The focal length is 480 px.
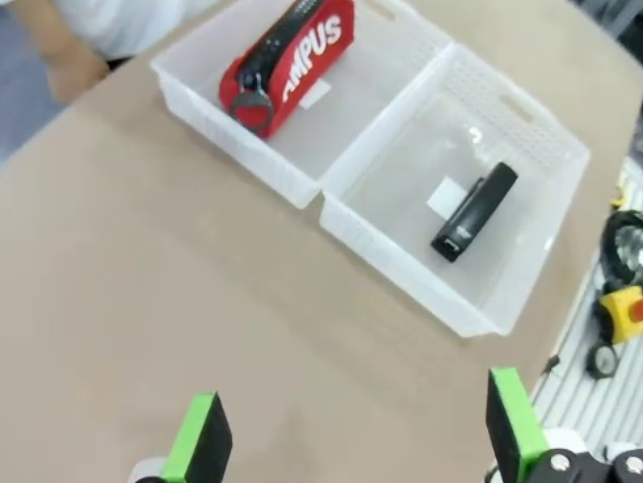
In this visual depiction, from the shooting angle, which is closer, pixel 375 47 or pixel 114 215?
pixel 114 215

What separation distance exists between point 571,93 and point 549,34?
0.454ft

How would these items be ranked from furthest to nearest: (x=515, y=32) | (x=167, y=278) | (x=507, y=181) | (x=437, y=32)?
(x=515, y=32) → (x=437, y=32) → (x=507, y=181) → (x=167, y=278)

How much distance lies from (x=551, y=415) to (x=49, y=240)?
26.86 inches

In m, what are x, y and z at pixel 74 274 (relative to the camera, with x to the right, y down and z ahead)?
(-0.236, 0.030, 0.413)

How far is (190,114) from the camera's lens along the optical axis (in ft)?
1.553

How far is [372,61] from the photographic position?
0.590 meters

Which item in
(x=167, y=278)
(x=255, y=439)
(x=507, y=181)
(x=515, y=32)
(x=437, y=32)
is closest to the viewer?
(x=255, y=439)

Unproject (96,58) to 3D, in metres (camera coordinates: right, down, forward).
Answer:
(-0.322, -0.268, 0.602)

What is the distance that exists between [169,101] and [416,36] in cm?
31.1

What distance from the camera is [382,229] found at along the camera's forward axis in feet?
1.631

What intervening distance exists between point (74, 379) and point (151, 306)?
0.331 ft

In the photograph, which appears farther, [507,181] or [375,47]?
[375,47]

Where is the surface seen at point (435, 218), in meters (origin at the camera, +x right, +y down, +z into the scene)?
(0.126, -0.026, 0.518)

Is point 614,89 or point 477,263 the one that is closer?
point 477,263

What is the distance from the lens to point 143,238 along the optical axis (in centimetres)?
44.2

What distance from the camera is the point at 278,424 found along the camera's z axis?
40.3 centimetres

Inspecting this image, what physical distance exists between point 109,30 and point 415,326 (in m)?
0.562

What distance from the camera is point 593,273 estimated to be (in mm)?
720

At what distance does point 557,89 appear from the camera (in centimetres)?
66.6

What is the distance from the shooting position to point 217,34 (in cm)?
48.6

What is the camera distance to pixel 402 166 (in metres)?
0.534

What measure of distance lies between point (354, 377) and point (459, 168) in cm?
28.0
